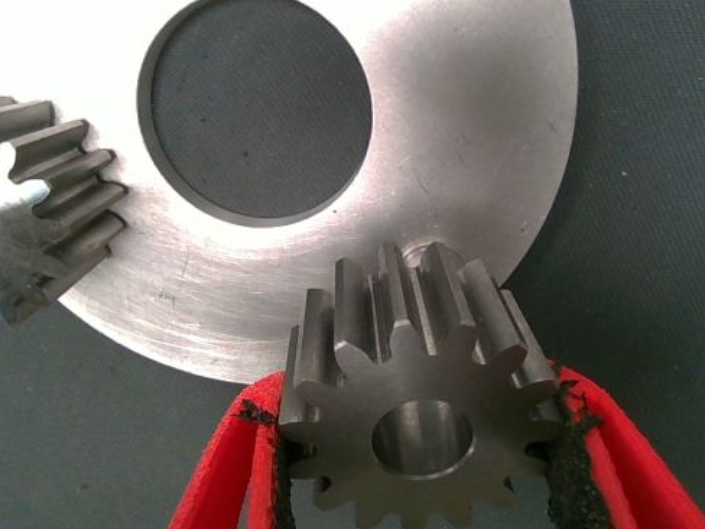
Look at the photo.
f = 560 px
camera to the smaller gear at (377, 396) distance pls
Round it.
The camera is 0.08 meters from the smaller gear at (377, 396).
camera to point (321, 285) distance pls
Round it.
The camera is 0.13 meters from point (321, 285).
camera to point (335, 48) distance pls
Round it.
The camera is 0.12 meters from point (335, 48).
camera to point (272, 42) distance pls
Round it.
The camera is 0.12 meters from point (272, 42).
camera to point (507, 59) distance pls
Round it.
The camera is 0.11 meters from point (507, 59).
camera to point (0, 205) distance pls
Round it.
The camera is 0.10 meters from point (0, 205).
